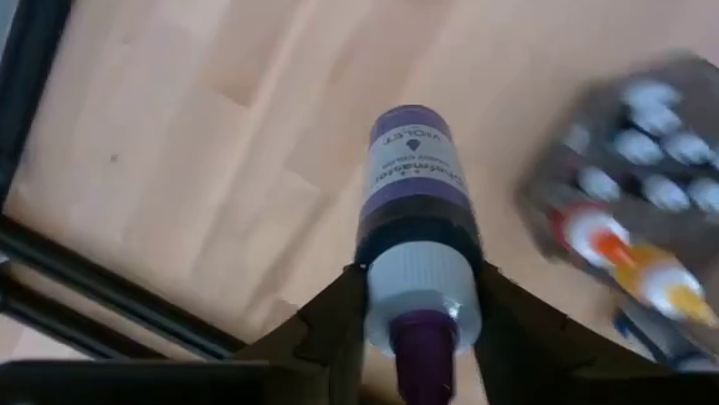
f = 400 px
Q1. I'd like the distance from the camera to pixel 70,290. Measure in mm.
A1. around 347 millimetres

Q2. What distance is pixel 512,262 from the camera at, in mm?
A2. around 336 millimetres

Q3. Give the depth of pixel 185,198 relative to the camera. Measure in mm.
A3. around 334 millimetres

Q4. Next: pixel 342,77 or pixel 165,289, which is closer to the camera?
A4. pixel 342,77

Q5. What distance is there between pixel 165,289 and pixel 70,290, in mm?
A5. around 77 millimetres

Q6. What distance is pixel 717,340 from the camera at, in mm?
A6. around 288 millimetres

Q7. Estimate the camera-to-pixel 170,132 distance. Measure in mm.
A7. around 321 millimetres

